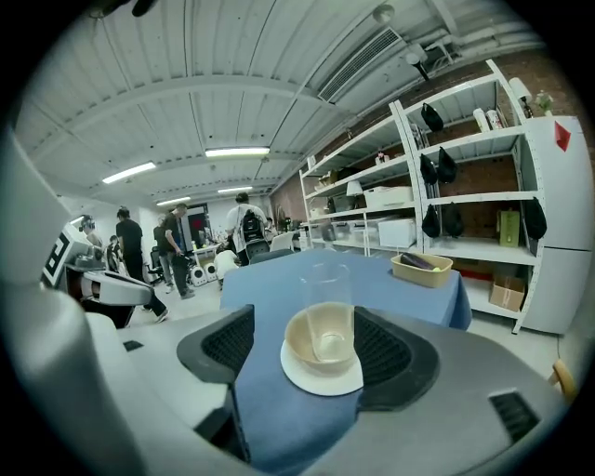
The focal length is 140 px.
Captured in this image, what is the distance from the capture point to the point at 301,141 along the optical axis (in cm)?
291.2

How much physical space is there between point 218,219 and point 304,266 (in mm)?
5414

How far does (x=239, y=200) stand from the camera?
1.828 m

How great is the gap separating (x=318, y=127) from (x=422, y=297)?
3283mm

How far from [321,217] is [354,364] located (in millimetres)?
2264

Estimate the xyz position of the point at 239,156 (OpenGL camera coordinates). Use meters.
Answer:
(-1.363, 1.875, -2.766)

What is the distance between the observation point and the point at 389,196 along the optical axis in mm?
1148

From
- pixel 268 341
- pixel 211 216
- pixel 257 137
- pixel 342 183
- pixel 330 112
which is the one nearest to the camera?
pixel 268 341

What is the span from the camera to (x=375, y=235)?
142.0cm

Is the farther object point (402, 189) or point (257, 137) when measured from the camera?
point (257, 137)

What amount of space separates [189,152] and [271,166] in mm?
2391

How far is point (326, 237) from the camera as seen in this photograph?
7.469ft

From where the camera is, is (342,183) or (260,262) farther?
(342,183)

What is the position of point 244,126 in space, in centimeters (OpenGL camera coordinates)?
(-98.6, 203.2, -203.8)

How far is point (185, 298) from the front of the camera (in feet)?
6.619

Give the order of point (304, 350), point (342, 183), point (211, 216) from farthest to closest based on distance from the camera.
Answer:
point (211, 216), point (342, 183), point (304, 350)

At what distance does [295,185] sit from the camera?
4.238 meters

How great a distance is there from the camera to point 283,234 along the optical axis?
4.727ft

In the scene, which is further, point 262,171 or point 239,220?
point 262,171

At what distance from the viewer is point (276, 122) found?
2.098 m

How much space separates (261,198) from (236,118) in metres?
3.593

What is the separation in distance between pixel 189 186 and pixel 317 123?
4.344 m

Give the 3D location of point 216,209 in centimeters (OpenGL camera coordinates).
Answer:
(-324.8, 115.8, -493.2)
